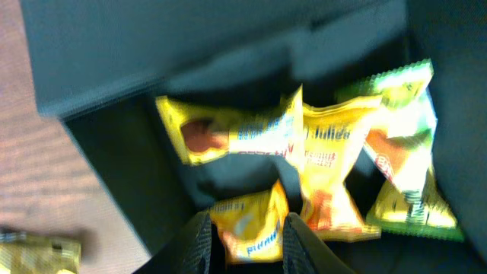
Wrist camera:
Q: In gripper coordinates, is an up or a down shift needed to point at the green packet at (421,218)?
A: down
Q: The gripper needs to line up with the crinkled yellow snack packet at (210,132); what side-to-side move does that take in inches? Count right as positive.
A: -0.9
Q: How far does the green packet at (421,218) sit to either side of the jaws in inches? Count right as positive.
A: 4.7
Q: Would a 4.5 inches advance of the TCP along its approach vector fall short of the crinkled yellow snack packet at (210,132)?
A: no
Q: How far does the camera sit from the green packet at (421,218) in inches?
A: 6.4
